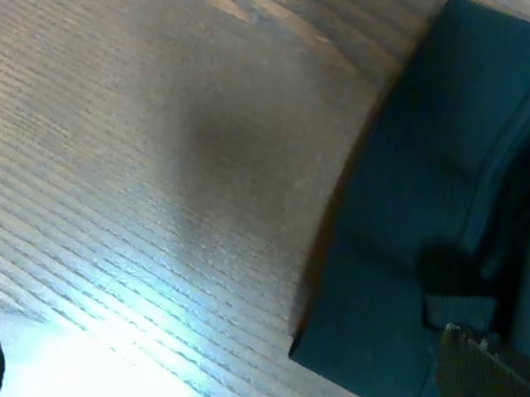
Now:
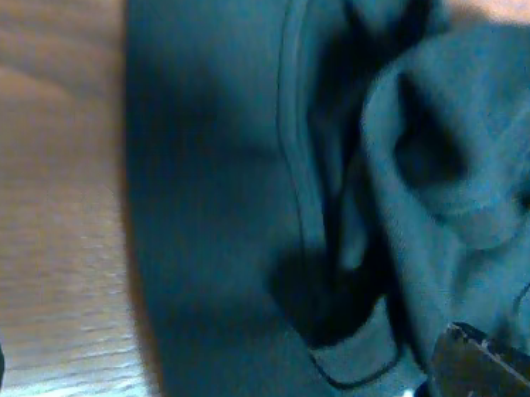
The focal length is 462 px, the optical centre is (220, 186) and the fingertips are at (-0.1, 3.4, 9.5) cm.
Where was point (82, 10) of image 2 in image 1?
[393, 29]
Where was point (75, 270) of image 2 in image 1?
[304, 175]
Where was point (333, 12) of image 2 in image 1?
out of view
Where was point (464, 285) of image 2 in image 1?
out of view
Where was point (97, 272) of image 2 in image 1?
[314, 184]
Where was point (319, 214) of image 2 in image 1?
[480, 231]
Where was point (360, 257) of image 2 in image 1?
[495, 273]
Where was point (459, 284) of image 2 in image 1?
out of view
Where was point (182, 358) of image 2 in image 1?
[342, 259]
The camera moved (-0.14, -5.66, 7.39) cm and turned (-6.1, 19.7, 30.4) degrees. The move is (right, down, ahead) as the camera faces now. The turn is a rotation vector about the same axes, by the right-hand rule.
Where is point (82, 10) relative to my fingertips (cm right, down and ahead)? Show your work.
In image 1: (393, 29)
Lens distortion: small
Corrected for the turn = (393, 29) rotated by (6.1, -19.7, -30.4) degrees = (122, -46)
Parallax in y = -46 - 10 = -56 px
Pixels from centre = -46 - 186 = -232 px
Depth = (focal length * move down - pixels from centre * move ahead) / parallax = (462 * (-5.66) - (-232) * 7.39) / (-56) = (-2614.92 - (-1714.48)) / (-56) = -900.44 / (-56) = 16.1 cm
Right of the camera = (x - centre x) * depth / focal length = (82 - 220) * 16.1 / 462 = -4.8 cm
Down from the camera = (y - centre y) * depth / focal length = (10 - 186) * 16.1 / 462 = -6.1 cm
From the fingertips = (right, down, depth) - fingertips = (-4.8, -6.1, 16.1) - (-0.1, 3.4, 9.5) = (-4.7, -9.5, 6.6) cm
Would the fingertips close on that exact spot? no
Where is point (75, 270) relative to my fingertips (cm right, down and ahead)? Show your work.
In image 1: (304, 175)
Lens distortion: small
Corrected for the turn = (304, 175) rotated by (6.1, -19.7, -30.4) degrees = (120, 128)
Parallax in y = 128 - 270 = -142 px
Pixels from centre = 128 - 186 = -58 px
Depth = (focal length * move down - pixels from centre * move ahead) / parallax = (462 * (-5.66) - (-58) * 7.39) / (-142) = (-2614.92 - (-428.62)) / (-142) = -2186.3 / (-142) = 15.4 cm
Right of the camera = (x - centre x) * depth / focal length = (75 - 220) * 15.4 / 462 = -4.8 cm
Down from the camera = (y - centre y) * depth / focal length = (270 - 186) * 15.4 / 462 = 2.8 cm
From the fingertips = (right, down, depth) - fingertips = (-4.8, 2.8, 15.4) - (-0.1, 3.4, 9.5) = (-4.7, -0.6, 5.9) cm
Would the fingertips close on that exact spot? no
